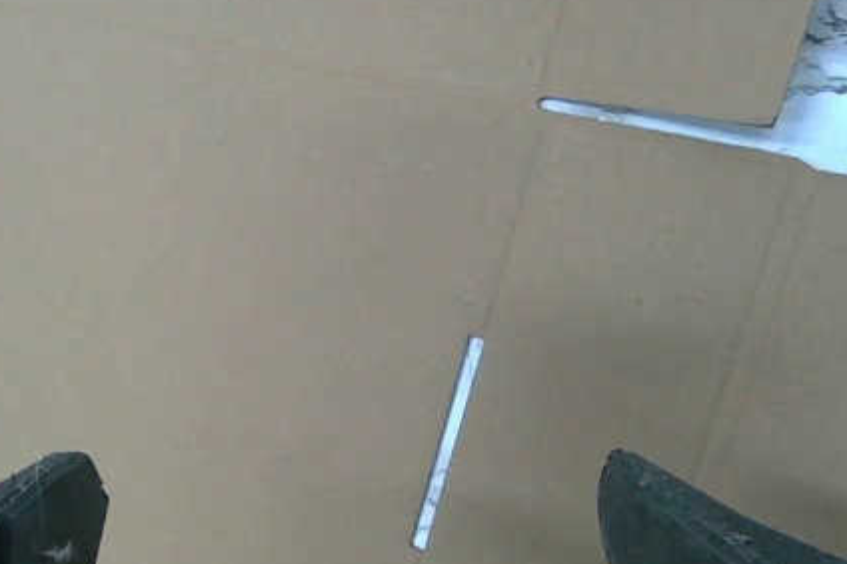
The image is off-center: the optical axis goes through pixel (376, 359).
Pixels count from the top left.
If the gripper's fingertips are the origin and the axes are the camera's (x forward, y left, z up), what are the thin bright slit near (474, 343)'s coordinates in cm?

(7.9, -3.1, 2.3)

